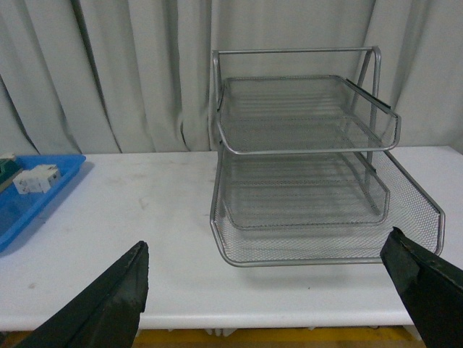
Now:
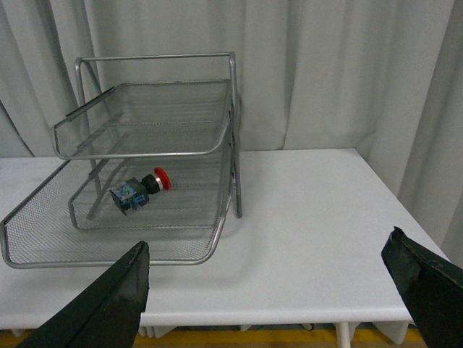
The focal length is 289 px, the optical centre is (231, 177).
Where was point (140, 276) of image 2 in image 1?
on the gripper
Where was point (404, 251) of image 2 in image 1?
on the gripper
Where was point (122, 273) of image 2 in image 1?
on the gripper
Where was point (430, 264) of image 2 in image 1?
on the gripper
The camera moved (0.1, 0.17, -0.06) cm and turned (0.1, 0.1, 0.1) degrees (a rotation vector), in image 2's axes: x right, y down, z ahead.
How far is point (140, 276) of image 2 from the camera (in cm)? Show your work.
Same point in image 1: it moves with the camera, so can't triangulate
Estimated depth ≈ 9.0 cm
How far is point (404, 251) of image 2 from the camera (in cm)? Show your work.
Same point in image 1: it moves with the camera, so can't triangulate
Estimated depth ≈ 8.9 cm
